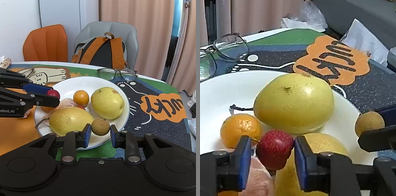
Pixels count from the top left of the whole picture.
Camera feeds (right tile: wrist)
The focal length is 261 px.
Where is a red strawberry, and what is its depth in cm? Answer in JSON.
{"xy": [275, 150], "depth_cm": 14.4}
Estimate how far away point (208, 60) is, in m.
0.365
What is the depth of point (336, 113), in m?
0.270
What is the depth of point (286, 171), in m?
0.173
